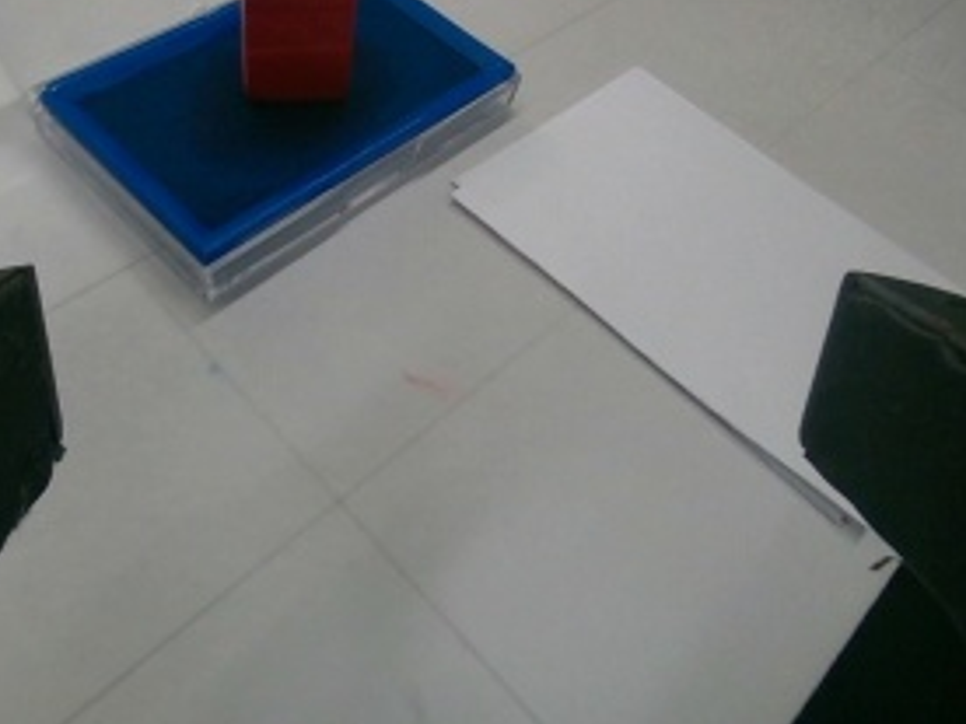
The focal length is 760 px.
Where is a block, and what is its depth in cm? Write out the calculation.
Pixel: (299, 26)
Endpoints: (243, 26), (355, 26)
Apparent size = 355 - 243 = 112 px
Physical size: about 3.2 cm
Depth = focal length * physical size / apparent size = 760 * 3.2 / 112 = 21.7 cm
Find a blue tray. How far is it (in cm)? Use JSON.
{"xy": [215, 155], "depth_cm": 22.4}
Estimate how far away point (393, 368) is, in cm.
20.9
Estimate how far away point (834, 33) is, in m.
0.323
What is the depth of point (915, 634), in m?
0.187
